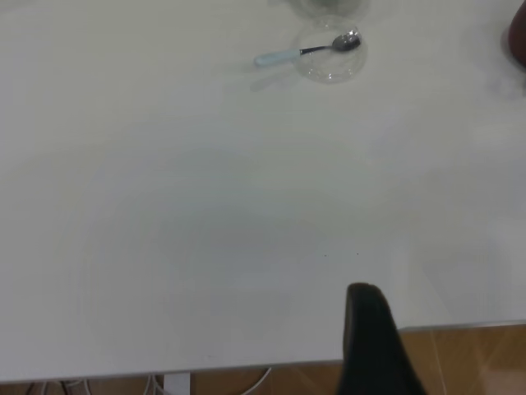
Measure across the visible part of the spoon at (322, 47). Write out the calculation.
Real size ≈ 12.7 cm
Endpoints: (258, 66), (360, 37)
Size in pixels = √((360 - 258)² + (66 - 37)²) = 106 px
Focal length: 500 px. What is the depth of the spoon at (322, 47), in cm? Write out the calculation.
Distance = focal length × real size / size in pixels = 500 × 12.7 / 106 = 59.9 cm
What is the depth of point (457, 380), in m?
1.216
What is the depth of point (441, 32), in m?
0.604
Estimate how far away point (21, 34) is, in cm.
60.7
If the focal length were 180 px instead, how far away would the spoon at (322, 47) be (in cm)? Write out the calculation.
Distance = focal length × real size / size in pixels = 180 × 12.7 / 106 = 21.6 cm
